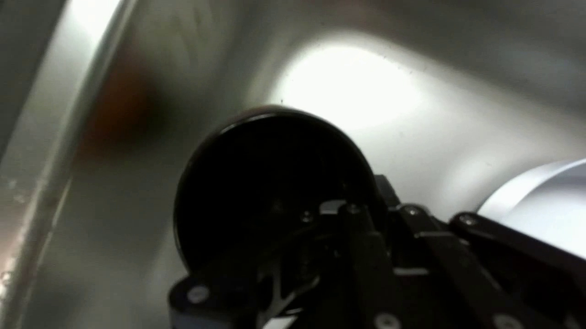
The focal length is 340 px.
(1) Guess how far the point at <172, 157> is from the lens.
Solution: About 232 mm.
(2) checking depth order, the white bowl @ <549, 201> or the point at <432, 243> nearer the camera?
Solution: The point at <432, 243>.
(3) How far does the point at <163, 231> lie from the point of view of this shot?
Solution: About 262 mm.
(4) Is the distance from the camera to the point at <412, 291> smaller than the distance from the camera to the point at <478, 131>?
Solution: Yes.
(5) Depth check: which is nearer the camera, the point at <163, 280> or the point at <58, 251>?
Solution: The point at <58, 251>.
